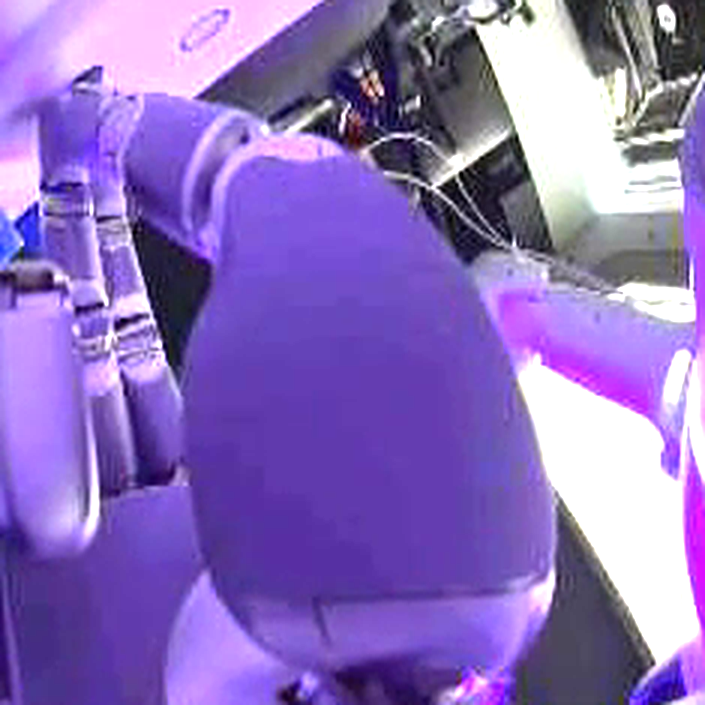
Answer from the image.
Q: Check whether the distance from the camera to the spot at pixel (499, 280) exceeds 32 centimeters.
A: yes
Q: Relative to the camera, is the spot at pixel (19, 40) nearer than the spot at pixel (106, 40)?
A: yes
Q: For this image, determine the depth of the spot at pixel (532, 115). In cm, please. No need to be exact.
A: 274 centimeters
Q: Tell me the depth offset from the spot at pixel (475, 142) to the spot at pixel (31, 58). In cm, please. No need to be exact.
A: -134 centimeters
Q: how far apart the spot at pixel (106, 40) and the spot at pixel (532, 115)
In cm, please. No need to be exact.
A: 328 centimeters
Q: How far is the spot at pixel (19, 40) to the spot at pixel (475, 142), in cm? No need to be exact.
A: 155 centimeters
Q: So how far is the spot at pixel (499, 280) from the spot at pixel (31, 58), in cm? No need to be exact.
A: 51 centimeters
